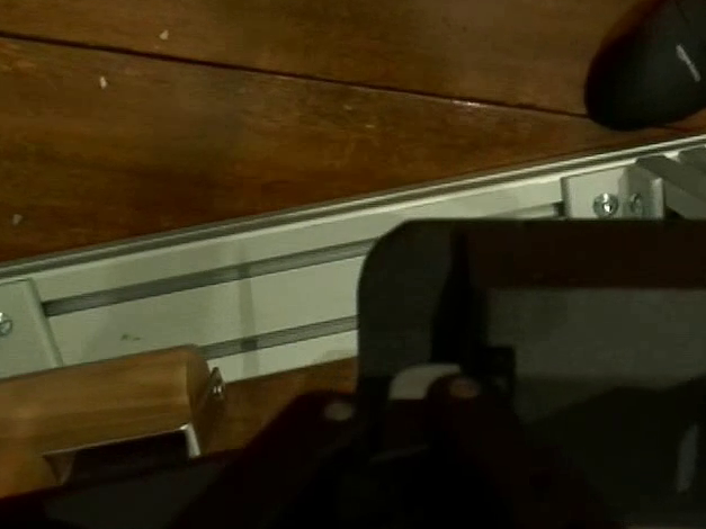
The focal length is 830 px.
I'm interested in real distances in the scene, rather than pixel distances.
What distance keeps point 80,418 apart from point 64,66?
0.212m

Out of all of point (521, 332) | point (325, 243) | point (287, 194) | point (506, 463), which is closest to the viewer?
point (506, 463)

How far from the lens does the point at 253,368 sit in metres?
0.452

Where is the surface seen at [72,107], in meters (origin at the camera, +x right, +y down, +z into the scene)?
(-0.144, -0.082, 0.447)

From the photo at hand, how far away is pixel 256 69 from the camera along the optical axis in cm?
44.5

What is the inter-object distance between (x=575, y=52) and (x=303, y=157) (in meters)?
0.161

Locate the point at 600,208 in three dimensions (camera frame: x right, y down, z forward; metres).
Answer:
(0.131, -0.030, 0.424)

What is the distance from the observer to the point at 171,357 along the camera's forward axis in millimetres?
323

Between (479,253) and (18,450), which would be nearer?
(479,253)

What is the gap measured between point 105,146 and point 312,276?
130 mm

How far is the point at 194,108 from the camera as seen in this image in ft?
1.474

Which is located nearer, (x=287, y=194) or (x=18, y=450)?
(x=18, y=450)

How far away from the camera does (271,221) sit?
447mm

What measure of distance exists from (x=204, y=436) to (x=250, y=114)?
0.656 feet

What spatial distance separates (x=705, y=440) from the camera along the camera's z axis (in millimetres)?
143

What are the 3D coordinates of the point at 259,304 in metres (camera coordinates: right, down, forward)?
(-0.048, 0.021, 0.440)

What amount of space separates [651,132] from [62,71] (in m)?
0.319

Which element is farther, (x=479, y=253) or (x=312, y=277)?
(x=312, y=277)

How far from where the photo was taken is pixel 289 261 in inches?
17.09

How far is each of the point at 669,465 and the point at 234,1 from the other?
354 millimetres

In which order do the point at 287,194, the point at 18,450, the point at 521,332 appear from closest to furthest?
the point at 521,332, the point at 18,450, the point at 287,194

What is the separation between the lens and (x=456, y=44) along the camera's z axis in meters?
0.442

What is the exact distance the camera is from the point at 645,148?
0.445 m
